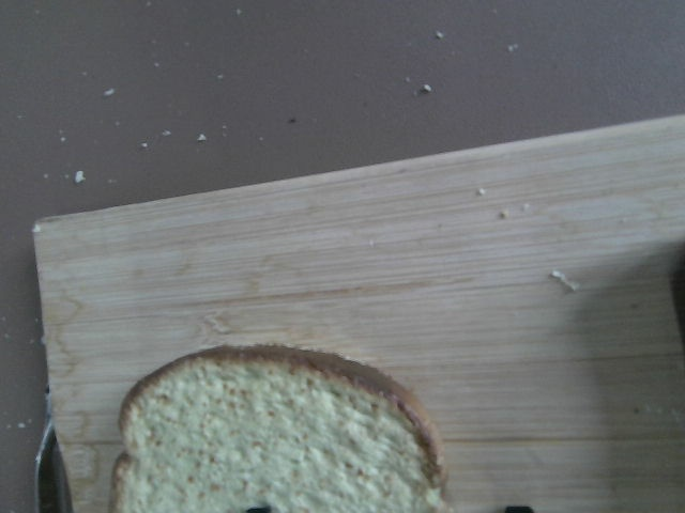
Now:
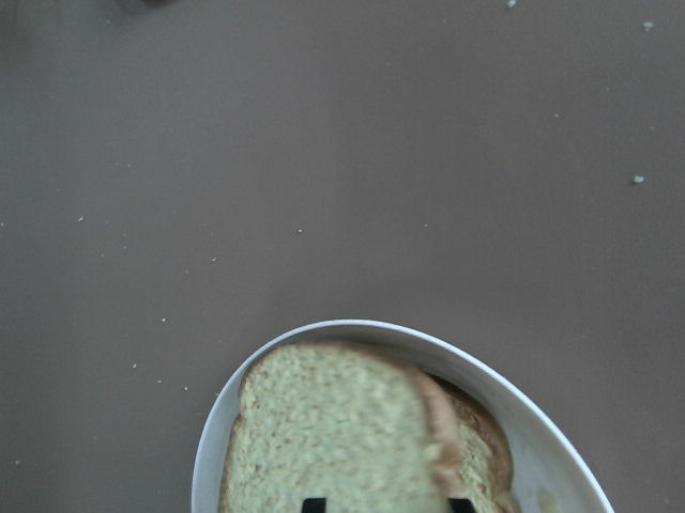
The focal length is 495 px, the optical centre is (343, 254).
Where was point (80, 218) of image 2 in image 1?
out of view
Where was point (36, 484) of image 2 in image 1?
out of view
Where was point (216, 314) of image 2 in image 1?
out of view
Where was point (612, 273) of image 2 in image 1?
out of view
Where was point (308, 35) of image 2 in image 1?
out of view
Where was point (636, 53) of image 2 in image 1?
out of view
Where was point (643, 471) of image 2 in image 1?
out of view
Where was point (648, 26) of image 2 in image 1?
out of view
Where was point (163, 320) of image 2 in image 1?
out of view
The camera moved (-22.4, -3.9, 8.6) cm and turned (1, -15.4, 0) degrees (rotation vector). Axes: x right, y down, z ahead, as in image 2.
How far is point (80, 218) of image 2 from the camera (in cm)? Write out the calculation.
Same point in image 1: out of view, so can't triangulate
Depth ≈ 35.4 cm
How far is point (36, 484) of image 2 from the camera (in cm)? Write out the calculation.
Same point in image 1: out of view, so can't triangulate
Depth ≈ 38.1 cm
